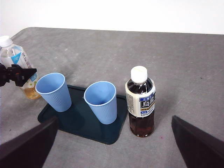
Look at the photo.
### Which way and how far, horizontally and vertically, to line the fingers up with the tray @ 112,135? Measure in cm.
It needs 0.8 centimetres to the left and 21.3 centimetres down.

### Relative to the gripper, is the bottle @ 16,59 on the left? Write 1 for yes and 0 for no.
1

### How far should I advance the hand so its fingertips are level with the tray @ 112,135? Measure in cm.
24.3 centimetres or so.

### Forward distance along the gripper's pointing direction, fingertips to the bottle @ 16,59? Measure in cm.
Still 33.6 centimetres.

